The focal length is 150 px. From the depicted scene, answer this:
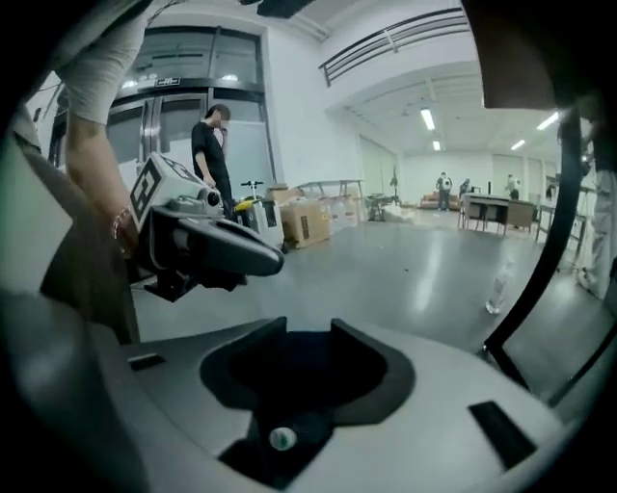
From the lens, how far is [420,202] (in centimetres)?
565.5

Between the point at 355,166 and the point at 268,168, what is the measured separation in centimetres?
227.7

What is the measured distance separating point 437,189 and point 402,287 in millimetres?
7093

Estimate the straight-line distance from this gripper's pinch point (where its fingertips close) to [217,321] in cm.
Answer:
74.6

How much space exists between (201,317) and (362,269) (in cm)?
102.7

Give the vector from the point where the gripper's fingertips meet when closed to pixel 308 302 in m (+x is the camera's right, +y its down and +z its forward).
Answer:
(0.004, 0.227, 0.595)

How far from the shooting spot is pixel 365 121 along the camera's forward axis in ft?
10.75

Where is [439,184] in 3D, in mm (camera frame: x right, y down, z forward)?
(5561, -2706, 4713)

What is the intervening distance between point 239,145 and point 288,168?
88.3 cm

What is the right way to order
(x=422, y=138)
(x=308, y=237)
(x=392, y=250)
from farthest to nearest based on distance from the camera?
(x=422, y=138)
(x=308, y=237)
(x=392, y=250)

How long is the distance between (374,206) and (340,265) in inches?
129.17

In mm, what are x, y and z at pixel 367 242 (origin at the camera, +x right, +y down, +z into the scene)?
(644, -56, 1541)

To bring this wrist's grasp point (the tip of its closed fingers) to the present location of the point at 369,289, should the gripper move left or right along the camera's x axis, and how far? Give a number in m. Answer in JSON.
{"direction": "right", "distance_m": 0.332}

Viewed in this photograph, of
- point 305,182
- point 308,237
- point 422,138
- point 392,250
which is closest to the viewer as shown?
point 392,250

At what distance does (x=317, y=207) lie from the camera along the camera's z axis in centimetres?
169.2

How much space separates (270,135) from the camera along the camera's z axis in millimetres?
2078

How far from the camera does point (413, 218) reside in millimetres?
3269

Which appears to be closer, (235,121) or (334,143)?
(235,121)

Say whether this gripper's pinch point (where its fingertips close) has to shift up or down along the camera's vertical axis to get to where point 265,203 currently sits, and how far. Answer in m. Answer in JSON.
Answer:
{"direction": "up", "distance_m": 0.457}

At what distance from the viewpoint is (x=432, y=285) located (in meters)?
0.64

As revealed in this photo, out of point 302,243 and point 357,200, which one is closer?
point 302,243

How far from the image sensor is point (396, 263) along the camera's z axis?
96.8cm

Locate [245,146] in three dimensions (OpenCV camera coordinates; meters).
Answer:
(-1.030, -1.616, 1.949)

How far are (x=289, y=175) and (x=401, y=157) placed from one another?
6.53 m

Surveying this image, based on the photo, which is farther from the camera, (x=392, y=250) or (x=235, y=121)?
(x=235, y=121)

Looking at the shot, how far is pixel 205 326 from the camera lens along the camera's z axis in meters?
0.56

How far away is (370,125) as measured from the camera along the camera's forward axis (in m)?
3.44
